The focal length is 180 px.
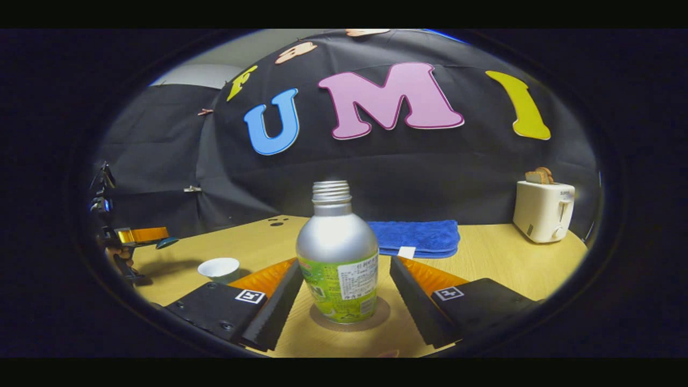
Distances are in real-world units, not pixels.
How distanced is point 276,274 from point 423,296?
10.0cm

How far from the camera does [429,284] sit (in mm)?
94

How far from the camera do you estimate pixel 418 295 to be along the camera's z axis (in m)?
0.082

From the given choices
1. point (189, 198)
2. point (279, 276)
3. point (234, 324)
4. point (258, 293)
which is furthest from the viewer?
point (189, 198)

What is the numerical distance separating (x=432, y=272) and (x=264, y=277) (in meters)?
0.119

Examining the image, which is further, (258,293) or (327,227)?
(327,227)

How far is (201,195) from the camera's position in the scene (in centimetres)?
64.0

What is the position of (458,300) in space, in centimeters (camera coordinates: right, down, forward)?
(6.0, 5.2, 6.3)

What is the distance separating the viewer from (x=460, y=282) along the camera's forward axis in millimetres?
86

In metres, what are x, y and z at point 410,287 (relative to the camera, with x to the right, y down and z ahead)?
(0.045, 0.056, 0.096)

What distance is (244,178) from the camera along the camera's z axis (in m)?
0.690

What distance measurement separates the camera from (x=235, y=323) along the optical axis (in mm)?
49

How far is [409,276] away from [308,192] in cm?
56.1

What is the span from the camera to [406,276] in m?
0.109

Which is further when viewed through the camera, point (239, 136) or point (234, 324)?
point (239, 136)

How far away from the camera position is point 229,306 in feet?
0.198

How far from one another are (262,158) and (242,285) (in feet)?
2.297
